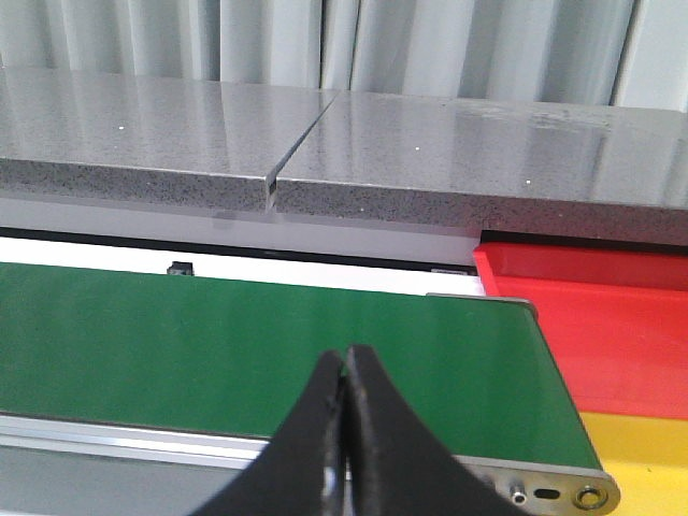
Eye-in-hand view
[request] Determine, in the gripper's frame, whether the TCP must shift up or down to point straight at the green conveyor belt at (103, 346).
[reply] down
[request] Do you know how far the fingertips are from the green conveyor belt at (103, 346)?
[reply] approx. 25 centimetres
